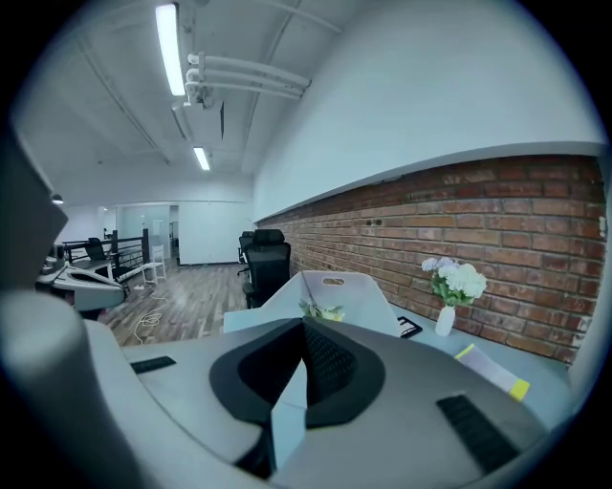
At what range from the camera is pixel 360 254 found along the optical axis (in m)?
0.882

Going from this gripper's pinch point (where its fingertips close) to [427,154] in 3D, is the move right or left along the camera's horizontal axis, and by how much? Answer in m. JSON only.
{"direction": "right", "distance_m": 0.458}

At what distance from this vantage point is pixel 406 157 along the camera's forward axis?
46.1 centimetres

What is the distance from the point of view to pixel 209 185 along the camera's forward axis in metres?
3.788

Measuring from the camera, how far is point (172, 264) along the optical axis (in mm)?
3627

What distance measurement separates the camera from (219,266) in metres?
3.921

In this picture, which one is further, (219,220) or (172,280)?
(219,220)

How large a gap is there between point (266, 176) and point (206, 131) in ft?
4.818

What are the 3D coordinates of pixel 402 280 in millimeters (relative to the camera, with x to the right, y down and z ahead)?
(483, 189, 627)

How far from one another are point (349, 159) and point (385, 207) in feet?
1.161

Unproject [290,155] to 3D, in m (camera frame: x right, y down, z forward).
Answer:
(-0.180, -1.063, 1.590)

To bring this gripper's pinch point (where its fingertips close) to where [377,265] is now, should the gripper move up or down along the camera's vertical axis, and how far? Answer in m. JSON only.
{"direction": "down", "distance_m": 0.075}

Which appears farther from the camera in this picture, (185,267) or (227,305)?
(185,267)

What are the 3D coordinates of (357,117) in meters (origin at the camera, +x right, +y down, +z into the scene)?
(0.305, -0.731, 0.660)

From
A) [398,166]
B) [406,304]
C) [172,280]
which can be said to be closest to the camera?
[398,166]

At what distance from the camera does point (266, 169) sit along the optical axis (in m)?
2.762

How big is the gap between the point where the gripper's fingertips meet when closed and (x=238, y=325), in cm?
57.4

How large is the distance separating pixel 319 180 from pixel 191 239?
14.281 feet

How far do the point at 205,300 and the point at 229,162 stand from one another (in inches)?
144.99

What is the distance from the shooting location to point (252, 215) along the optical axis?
168.57 inches

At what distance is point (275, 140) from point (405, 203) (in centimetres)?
245.1

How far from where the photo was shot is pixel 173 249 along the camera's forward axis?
12.002 ft

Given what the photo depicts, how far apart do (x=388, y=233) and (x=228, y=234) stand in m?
4.324

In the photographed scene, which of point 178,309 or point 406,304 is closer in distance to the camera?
point 406,304

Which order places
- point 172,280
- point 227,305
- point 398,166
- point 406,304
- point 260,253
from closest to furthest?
point 398,166 < point 406,304 < point 260,253 < point 227,305 < point 172,280

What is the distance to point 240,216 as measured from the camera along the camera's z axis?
4154 millimetres

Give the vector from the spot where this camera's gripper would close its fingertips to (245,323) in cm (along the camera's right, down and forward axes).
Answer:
(-24.6, 29.1, 43.3)
